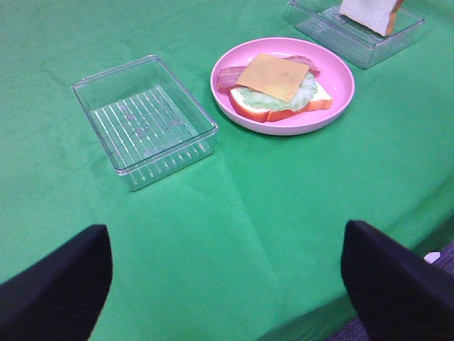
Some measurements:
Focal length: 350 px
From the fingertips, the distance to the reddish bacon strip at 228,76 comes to 439 millimetres.
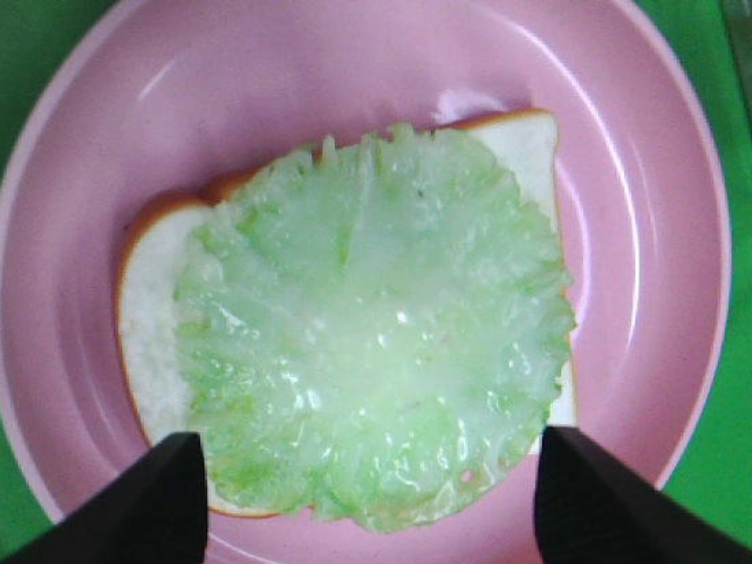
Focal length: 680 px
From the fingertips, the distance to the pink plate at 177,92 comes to 112 millimetres.
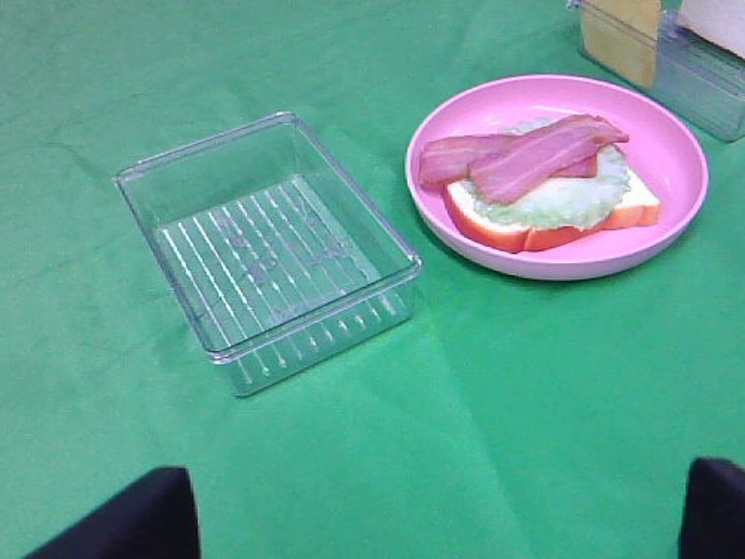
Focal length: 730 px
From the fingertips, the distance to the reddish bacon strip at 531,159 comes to 426 millimetres.
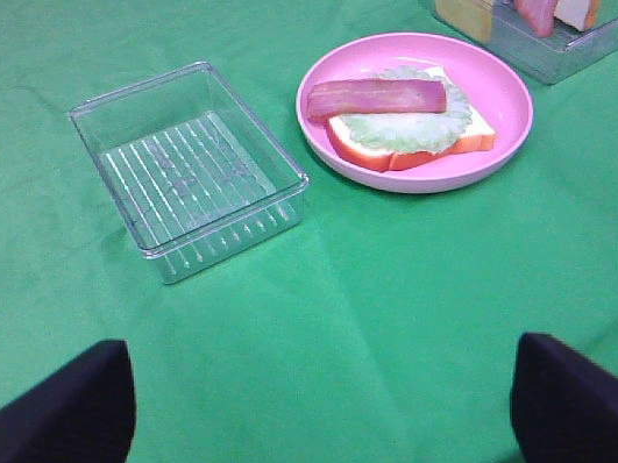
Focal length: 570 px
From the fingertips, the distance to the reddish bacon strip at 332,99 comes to 434 millimetres.
